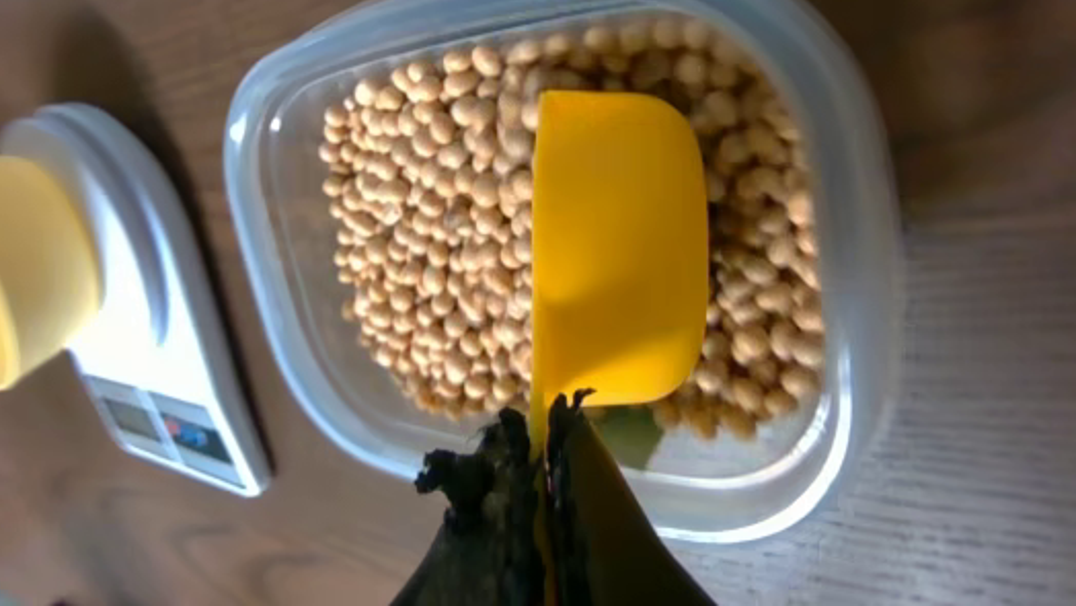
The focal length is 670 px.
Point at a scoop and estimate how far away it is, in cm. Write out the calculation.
Position in the image: (619, 245)
Endpoints: (618, 404), (621, 94)
Size in the image = √((621 − 618)² + (404 − 94)²) = 310 px
Real size ≈ 5.6 cm
Depth = focal length × real size ÷ size in the image = 670 × 5.6 ÷ 310 = 12.1 cm
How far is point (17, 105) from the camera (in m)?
0.411
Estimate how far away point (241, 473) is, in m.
0.356
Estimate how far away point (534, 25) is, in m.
0.135
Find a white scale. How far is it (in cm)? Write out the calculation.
Position in the image: (148, 350)
Endpoints: (63, 105), (199, 479)
Size in the image = √((199 − 63)² + (479 − 105)²) = 398 px
Real size ≈ 22.0 cm
Depth = focal length × real size ÷ size in the image = 670 × 22.0 ÷ 398 = 37.0 cm
